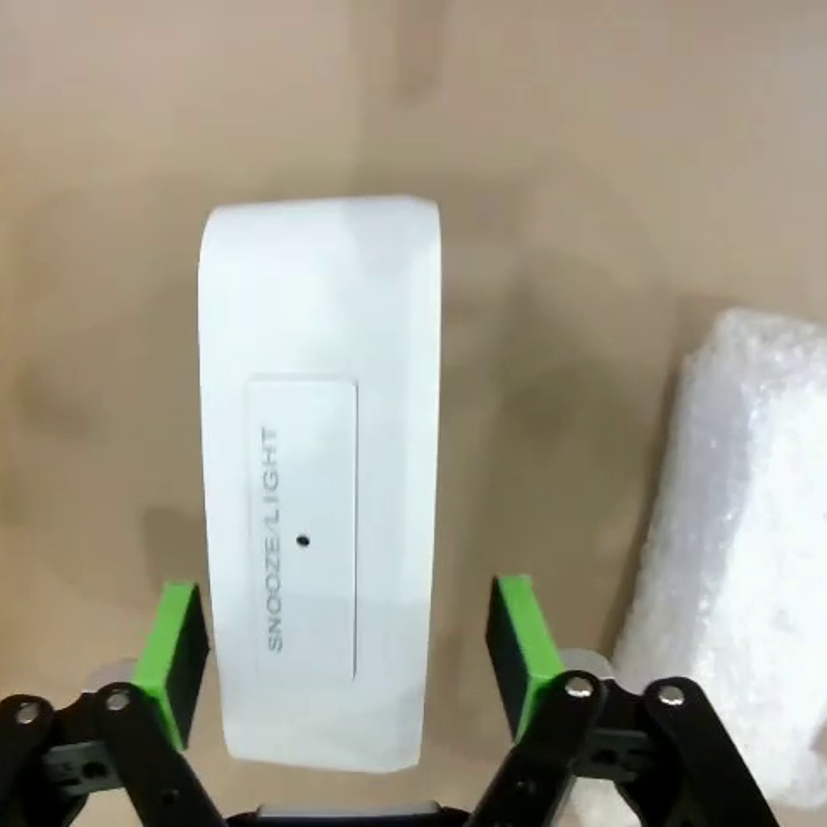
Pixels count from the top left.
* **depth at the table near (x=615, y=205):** 0.177 meters
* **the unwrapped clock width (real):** 0.045 meters
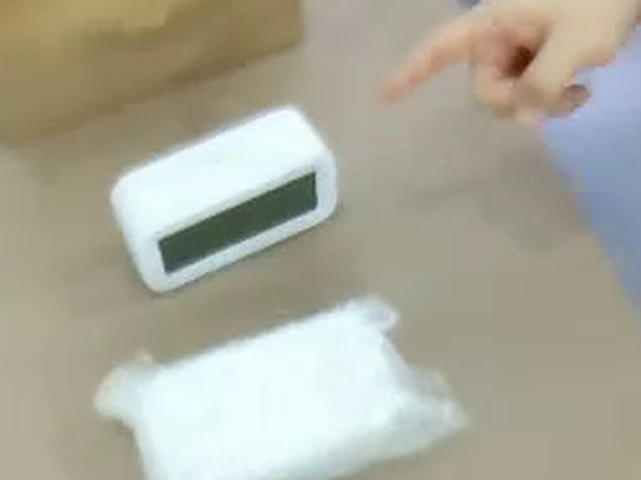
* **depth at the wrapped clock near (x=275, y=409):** 0.500 meters
